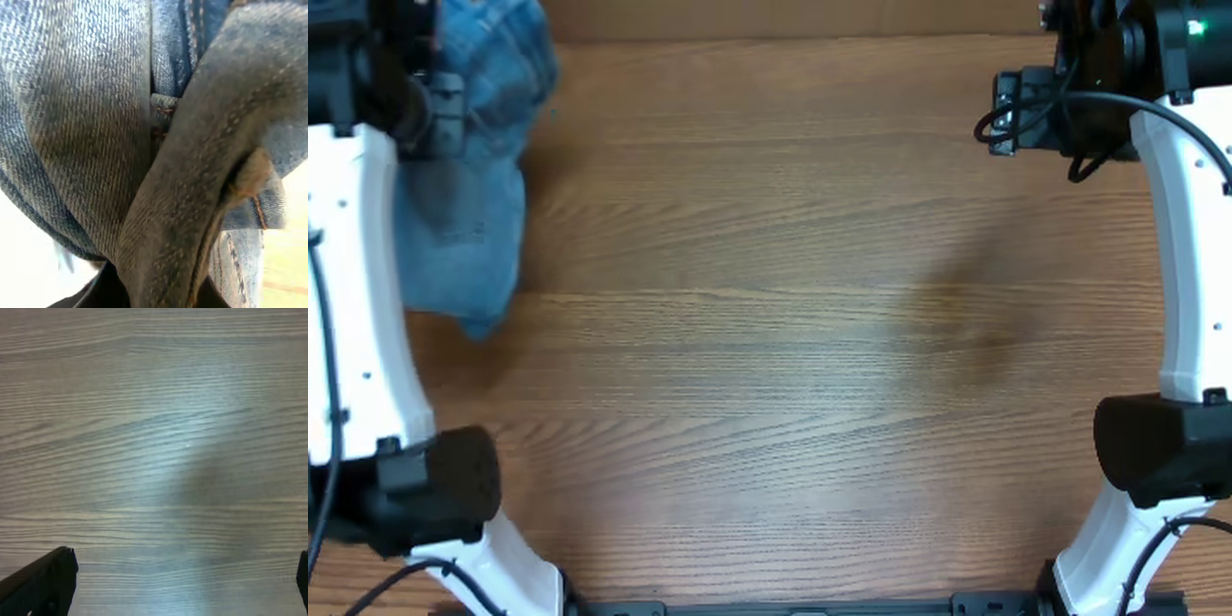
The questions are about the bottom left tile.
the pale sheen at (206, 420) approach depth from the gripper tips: 277 millimetres
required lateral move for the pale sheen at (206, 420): Right
